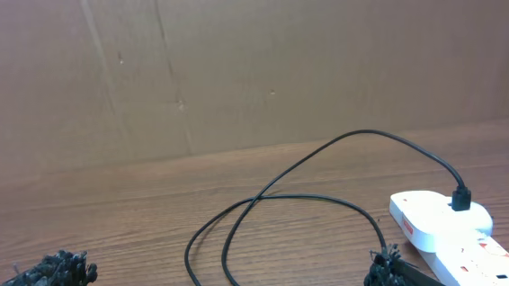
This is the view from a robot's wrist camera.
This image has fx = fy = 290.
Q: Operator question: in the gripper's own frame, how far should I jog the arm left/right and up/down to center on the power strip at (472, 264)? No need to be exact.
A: 0.22 m to the right and 0.12 m down.
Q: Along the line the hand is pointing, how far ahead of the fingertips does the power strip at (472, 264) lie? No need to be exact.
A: 0.13 m.
